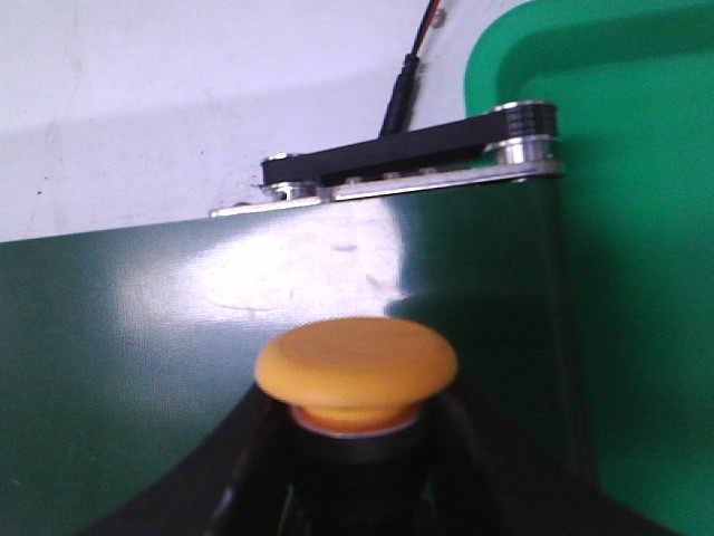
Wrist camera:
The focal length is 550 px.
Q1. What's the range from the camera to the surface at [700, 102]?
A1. 245 mm

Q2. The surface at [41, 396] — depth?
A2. 213 mm

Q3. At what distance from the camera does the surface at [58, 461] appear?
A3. 210 mm

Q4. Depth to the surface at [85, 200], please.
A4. 296 mm

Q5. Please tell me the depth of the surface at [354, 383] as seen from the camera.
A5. 84 mm

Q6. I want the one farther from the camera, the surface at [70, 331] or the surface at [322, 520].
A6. the surface at [70, 331]

